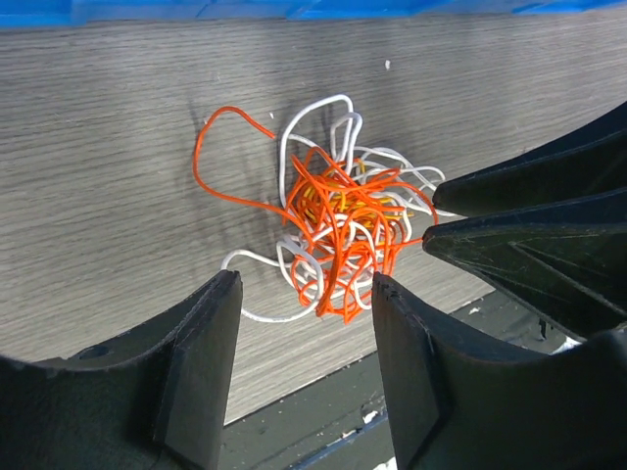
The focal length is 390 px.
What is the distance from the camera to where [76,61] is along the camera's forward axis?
15.5 cm

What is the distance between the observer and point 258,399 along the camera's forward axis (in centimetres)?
23.9

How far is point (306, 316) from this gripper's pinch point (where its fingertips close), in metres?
0.097

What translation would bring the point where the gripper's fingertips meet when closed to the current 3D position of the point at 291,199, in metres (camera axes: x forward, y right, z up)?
(0.052, -0.009, 0.038)

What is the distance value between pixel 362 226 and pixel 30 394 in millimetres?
166

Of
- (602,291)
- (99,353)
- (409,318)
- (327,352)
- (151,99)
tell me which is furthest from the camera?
(327,352)

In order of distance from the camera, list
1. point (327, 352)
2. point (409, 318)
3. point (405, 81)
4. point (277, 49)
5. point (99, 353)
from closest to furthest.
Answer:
point (99, 353) → point (409, 318) → point (277, 49) → point (405, 81) → point (327, 352)

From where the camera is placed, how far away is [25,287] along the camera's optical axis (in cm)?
16.5

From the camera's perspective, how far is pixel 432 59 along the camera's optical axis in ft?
0.790

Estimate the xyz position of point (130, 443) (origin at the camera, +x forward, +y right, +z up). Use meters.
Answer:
(0.063, -0.031, -0.034)

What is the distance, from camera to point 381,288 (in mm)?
129

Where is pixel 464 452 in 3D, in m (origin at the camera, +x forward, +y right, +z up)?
(0.068, 0.027, -0.039)

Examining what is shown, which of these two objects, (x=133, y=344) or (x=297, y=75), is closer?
(x=133, y=344)

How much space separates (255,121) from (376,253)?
0.092m

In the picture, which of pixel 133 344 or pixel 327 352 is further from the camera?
pixel 327 352

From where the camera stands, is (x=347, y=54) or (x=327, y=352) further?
(x=327, y=352)

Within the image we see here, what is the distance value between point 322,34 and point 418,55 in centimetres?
6.8

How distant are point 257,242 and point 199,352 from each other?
122 millimetres

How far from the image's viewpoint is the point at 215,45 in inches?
7.05

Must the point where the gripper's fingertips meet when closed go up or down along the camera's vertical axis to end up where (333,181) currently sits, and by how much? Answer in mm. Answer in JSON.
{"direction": "up", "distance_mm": 46}

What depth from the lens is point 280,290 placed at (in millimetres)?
227

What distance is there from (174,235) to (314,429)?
17.0 centimetres

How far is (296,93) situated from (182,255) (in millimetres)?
103

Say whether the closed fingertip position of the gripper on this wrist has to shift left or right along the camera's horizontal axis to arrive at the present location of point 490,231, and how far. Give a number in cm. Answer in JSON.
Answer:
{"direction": "right", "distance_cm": 7.4}

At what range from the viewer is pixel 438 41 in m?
0.240

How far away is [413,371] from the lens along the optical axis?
0.297ft

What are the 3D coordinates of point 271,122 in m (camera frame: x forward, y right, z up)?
(0.201, -0.022, 0.060)
